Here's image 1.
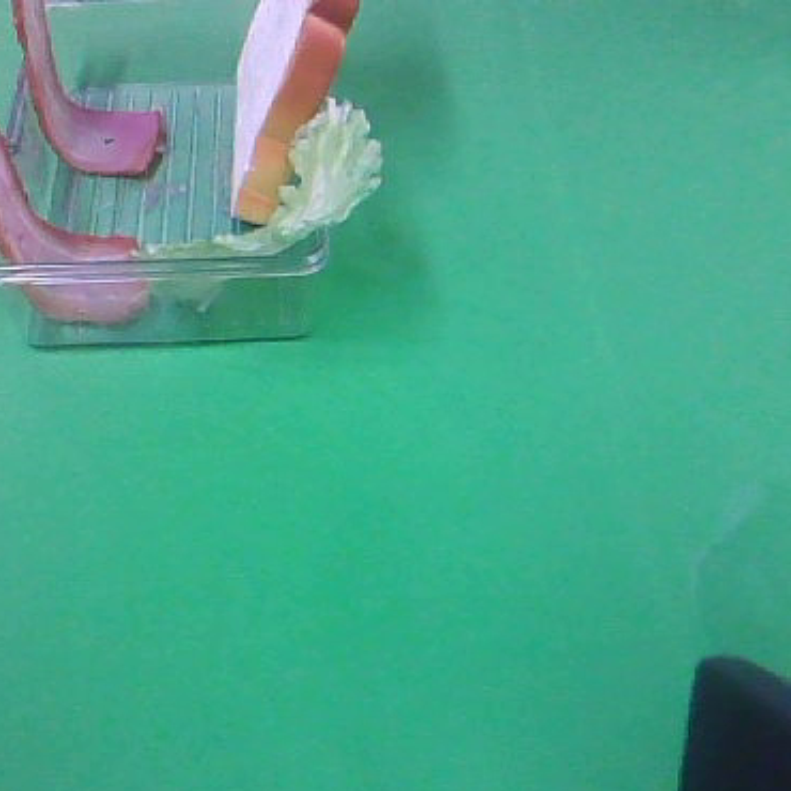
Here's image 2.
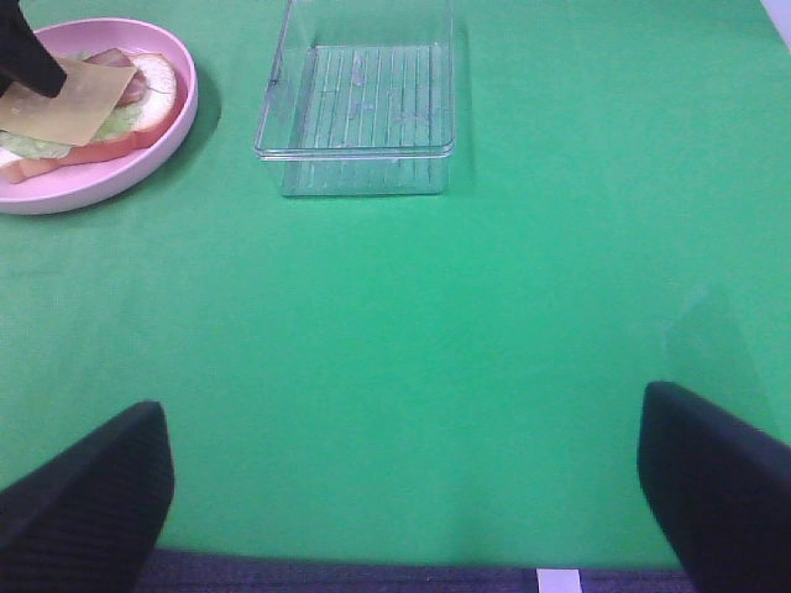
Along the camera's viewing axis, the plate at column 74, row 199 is 42.8 cm out.
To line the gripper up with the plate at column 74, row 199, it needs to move 21.3 cm left.
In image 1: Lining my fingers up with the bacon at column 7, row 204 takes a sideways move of 9.2 cm left.
